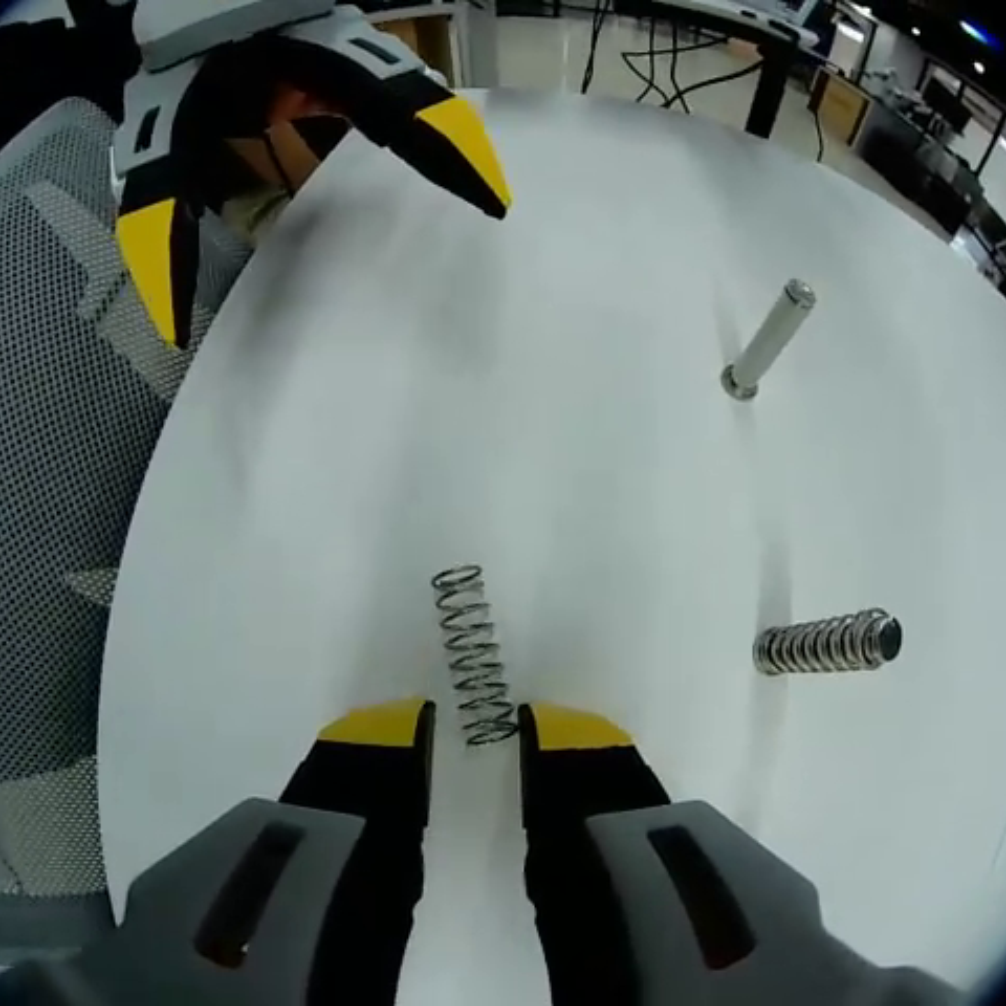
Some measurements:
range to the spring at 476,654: 13 centimeters
